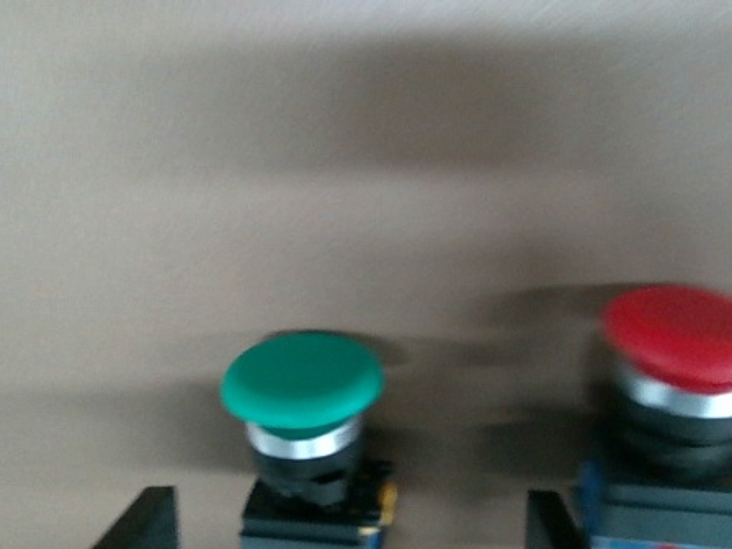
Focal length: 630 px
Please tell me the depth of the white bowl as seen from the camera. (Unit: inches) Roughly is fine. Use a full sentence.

I can't spot any white bowl.

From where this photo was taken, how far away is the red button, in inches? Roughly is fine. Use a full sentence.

Relative to the camera, the red button sits at a depth of 5 inches.

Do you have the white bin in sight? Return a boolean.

False

